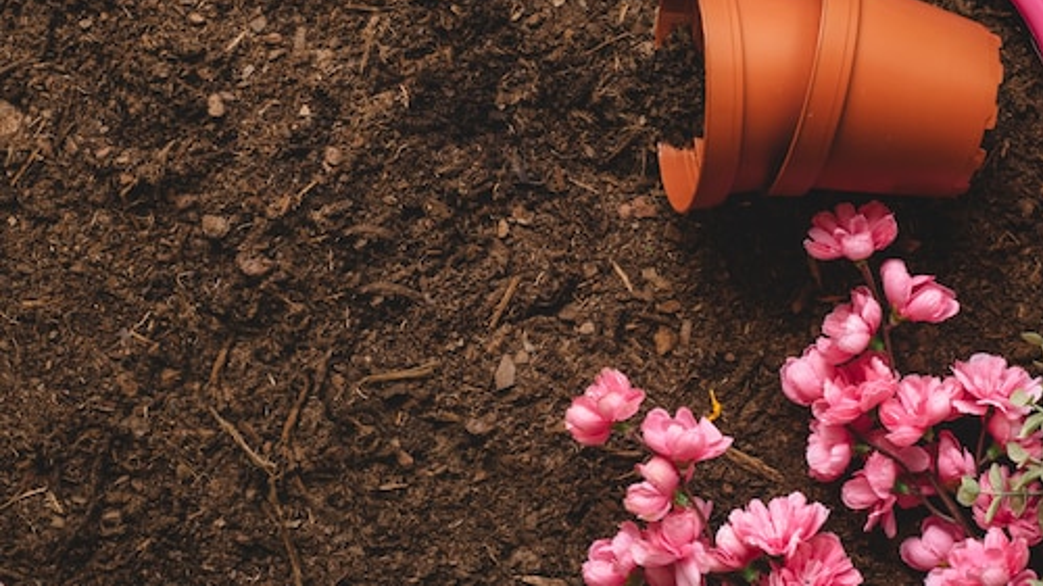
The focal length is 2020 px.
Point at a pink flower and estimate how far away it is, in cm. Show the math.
Pixel: (779, 524)
Endpoints: (731, 526), (829, 514)
Size in pixels = sqrt((829 - 731)**2 + (526 - 514)**2) = 99 px
Actual size ~ 4.2 cm
Depth = focal length * actual size / size in pixels = 2020 * 4.2 / 99 = 85.7 cm
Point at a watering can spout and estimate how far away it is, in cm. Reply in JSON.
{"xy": [1031, 3], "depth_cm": 87.7}
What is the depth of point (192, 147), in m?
0.90
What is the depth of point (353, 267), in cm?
90.2
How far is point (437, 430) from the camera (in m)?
0.90
